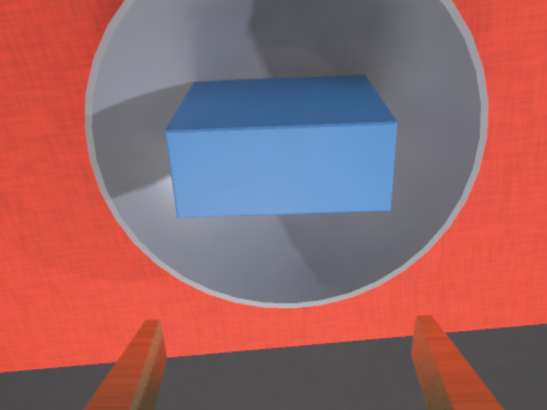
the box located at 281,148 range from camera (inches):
7.4
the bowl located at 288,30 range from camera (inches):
9.7
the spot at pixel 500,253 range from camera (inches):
12.0
